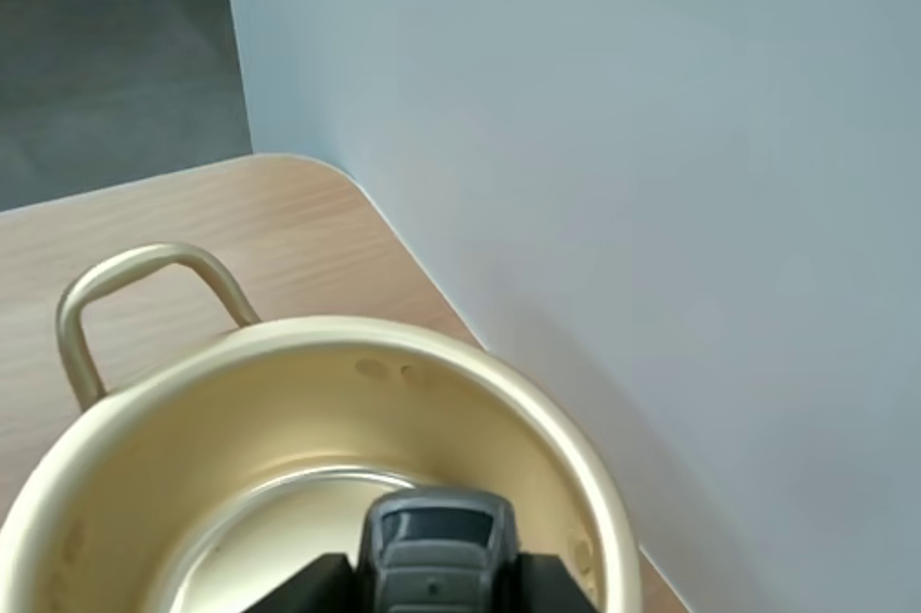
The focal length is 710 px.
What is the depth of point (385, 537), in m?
0.110
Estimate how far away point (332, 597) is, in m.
0.103
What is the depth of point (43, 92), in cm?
138.8
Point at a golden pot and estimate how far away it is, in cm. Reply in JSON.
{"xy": [297, 408], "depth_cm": 23.9}
